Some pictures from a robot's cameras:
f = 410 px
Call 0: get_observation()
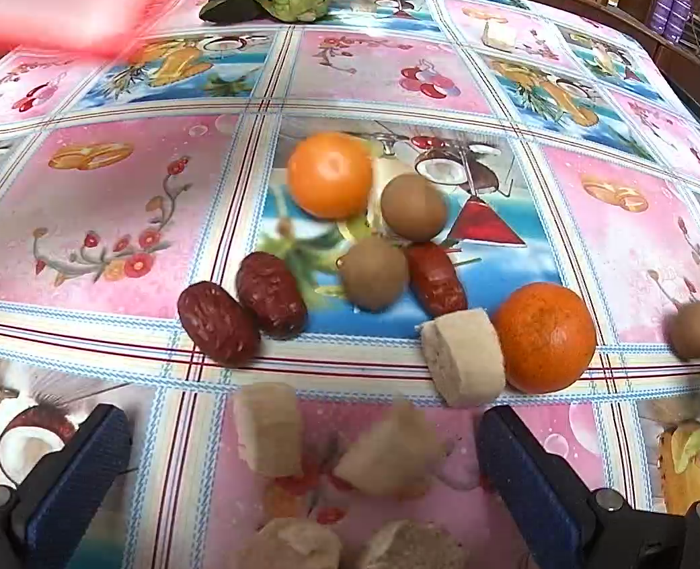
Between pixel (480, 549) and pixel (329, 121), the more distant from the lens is pixel (329, 121).
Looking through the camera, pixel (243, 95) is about 216 mm away.
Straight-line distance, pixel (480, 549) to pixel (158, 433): 97 mm.
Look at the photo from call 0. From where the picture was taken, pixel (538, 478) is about 76 mm away.
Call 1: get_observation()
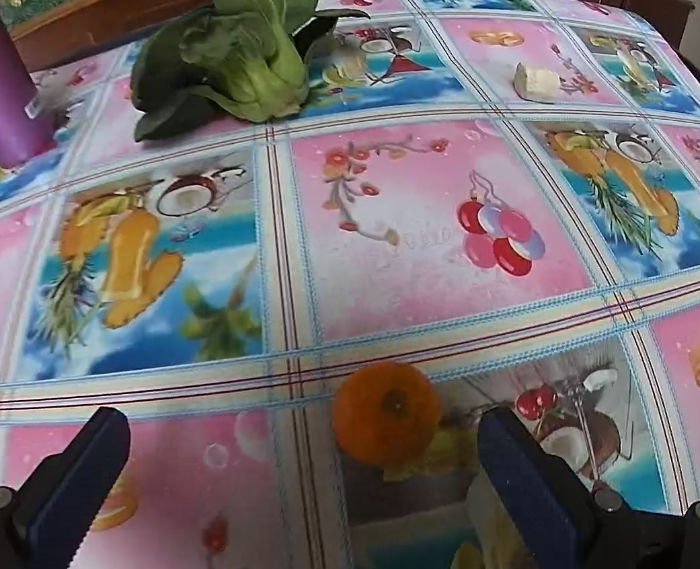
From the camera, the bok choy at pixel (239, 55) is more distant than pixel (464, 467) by 60 mm.
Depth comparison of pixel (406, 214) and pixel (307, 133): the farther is pixel (307, 133).
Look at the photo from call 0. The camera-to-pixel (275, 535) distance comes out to 82 mm.
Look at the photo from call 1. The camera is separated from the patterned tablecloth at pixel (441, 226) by 184 mm.
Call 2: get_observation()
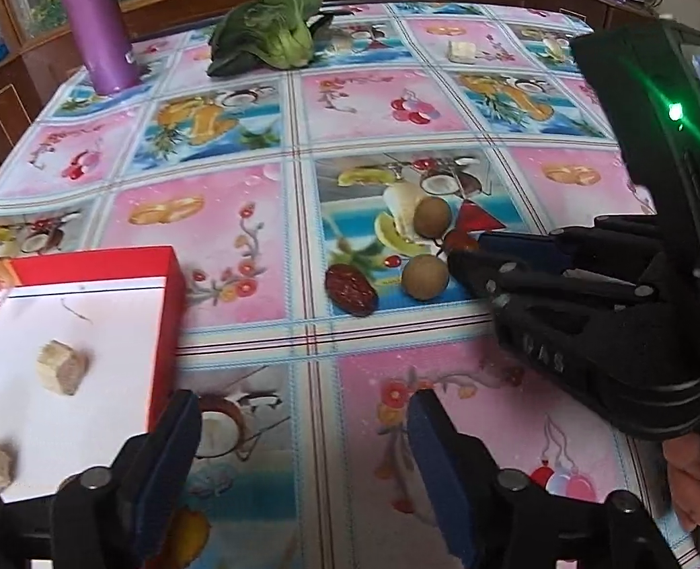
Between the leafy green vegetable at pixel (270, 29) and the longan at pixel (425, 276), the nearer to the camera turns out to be the longan.
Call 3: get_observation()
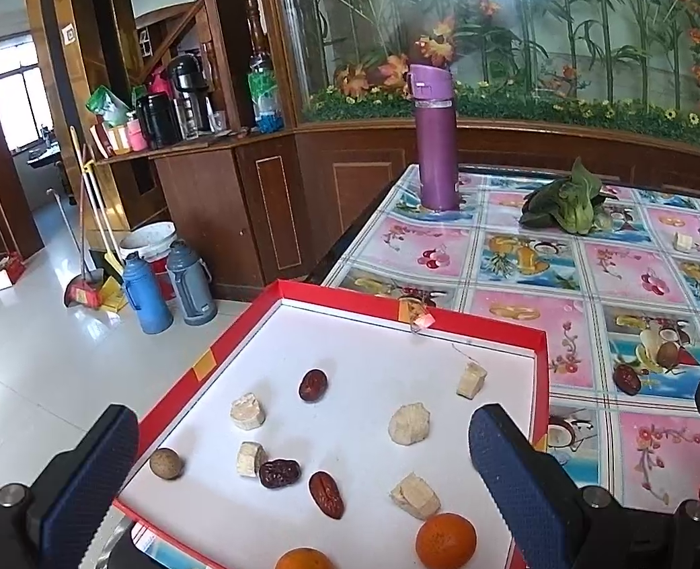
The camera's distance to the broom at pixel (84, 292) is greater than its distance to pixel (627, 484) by 1700 mm.
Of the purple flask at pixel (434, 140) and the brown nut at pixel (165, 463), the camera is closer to the brown nut.
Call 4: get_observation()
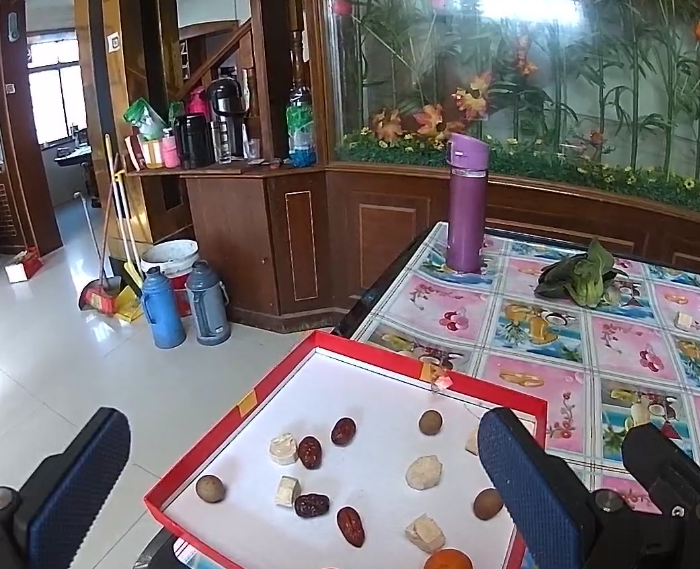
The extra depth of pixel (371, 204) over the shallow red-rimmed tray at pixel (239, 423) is 1237 mm.
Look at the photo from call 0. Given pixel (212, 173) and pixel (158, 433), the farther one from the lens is pixel (212, 173).
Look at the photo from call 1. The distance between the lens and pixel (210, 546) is 112 mm.
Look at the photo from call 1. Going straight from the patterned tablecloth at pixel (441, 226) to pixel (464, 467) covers 104 mm.
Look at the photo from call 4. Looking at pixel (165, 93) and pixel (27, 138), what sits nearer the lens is pixel (165, 93).
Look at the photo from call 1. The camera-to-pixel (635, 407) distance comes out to 133 mm.
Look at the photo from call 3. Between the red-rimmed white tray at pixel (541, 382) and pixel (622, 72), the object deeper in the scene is pixel (622, 72).
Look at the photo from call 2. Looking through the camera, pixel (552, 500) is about 70 mm away.
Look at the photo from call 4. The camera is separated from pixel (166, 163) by 1689 mm.
